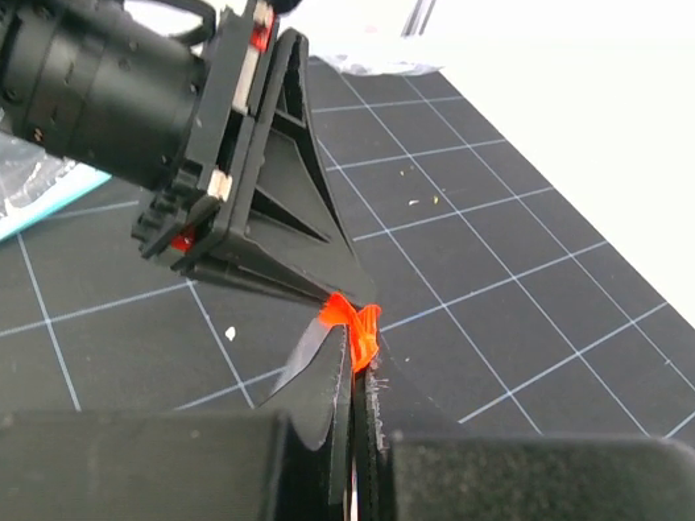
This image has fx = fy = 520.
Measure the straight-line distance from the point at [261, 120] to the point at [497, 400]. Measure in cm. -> 35.3cm
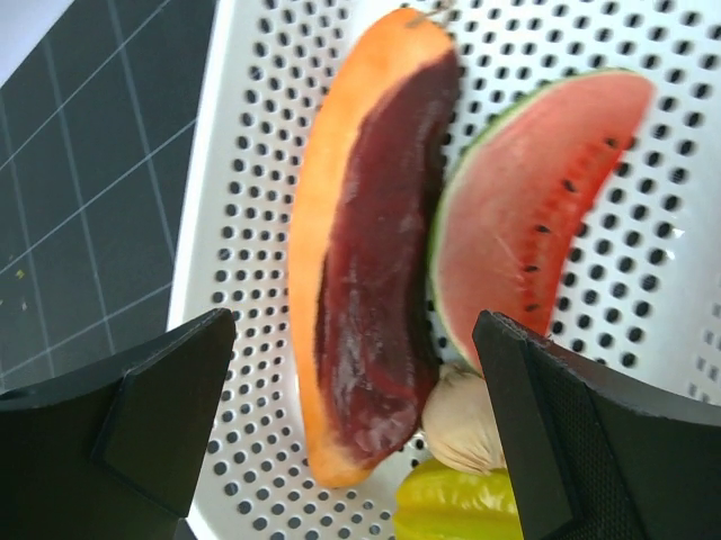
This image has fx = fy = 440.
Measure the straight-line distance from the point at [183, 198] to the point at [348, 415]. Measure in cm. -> 21.6cm
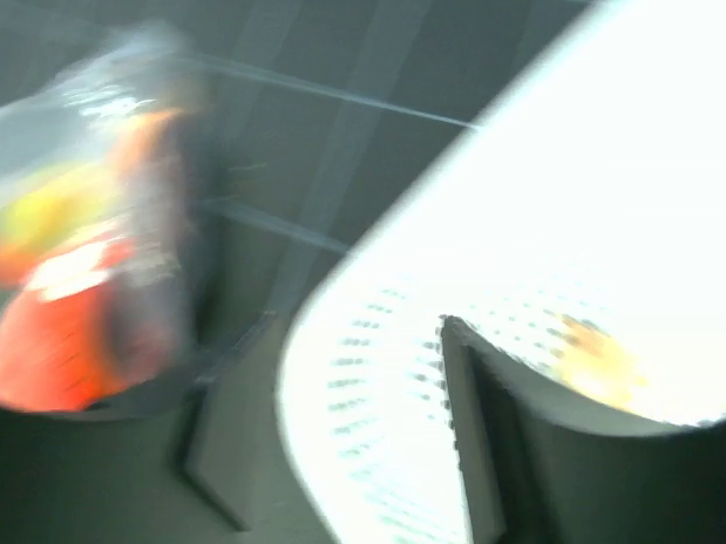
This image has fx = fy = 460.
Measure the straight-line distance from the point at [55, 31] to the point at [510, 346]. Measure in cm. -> 48.5cm
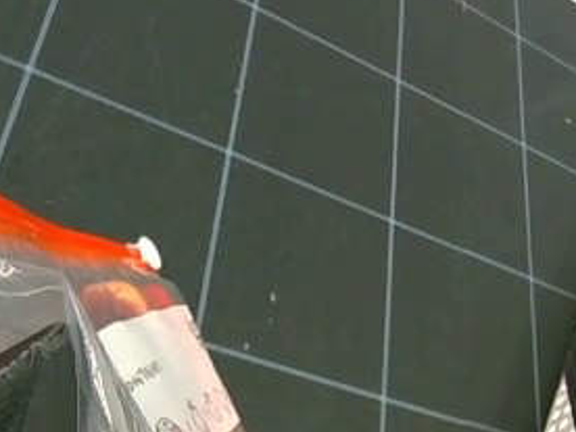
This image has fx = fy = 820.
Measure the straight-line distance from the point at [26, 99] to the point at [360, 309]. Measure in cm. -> 19.1cm
